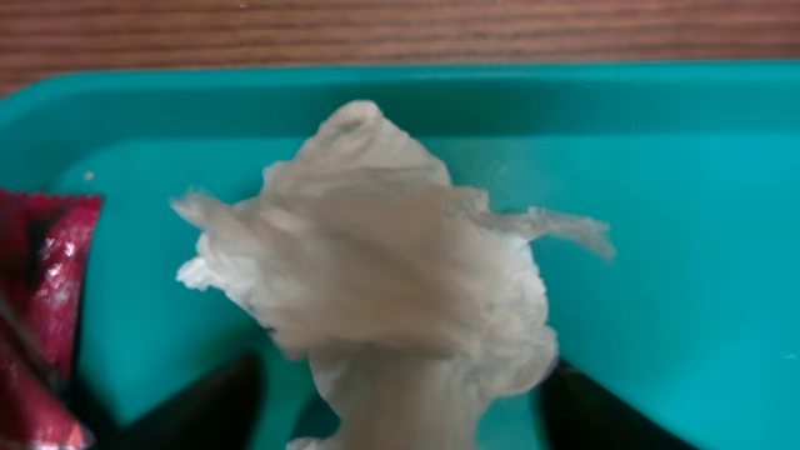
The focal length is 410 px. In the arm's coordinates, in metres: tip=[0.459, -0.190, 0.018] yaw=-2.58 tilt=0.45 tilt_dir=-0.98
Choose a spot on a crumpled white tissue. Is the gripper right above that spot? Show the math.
Crumpled white tissue: pixel (374, 281)
Where the gripper would land: (397, 369)
Offset right in the picture ≈ -0.006 m
Offset up in the picture ≈ 0.021 m
Picture right, in the arm's axes = (cos(yaw), sin(yaw)) = (cos(-2.58), sin(-2.58)) = (-0.846, -0.533)
Picture up, in the arm's axes = (-sin(yaw), cos(yaw)) = (0.533, -0.846)
Move = offset right × picture right + offset up × picture up = -0.006 × (-0.846, -0.533) + 0.021 × (0.533, -0.846) = (0.016, -0.015) m
Target = tip + move = (0.459, -0.190) + (0.016, -0.015) = (0.475, -0.205) m
Length of the move = √(0.016² + (-0.015)²) = 0.022 m
Lined up (within 0.02 m)? 0.022 ≥ 0.02, so no
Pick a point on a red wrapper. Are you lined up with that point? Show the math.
Red wrapper: pixel (45, 311)
Where the gripper would land: (397, 369)
Offset right in the picture ≈ -0.093 m
Offset up in the picture ≈ 0.010 m
Picture right, in the arm's axes = (cos(yaw), sin(yaw)) = (cos(-2.58), sin(-2.58)) = (-0.846, -0.533)
Picture up, in the arm's axes = (-sin(yaw), cos(yaw)) = (0.533, -0.846)
Move = offset right × picture right + offset up × picture up = -0.093 × (-0.846, -0.533) + 0.010 × (0.533, -0.846) = (0.084, 0.041) m
Target = tip + move = (0.459, -0.190) + (0.084, 0.041) = (0.543, -0.149) m
Length of the move = √(0.084² + 0.041²) = 0.093 m
Lined up (within 0.02 m)? 0.093 ≥ 0.02, so no
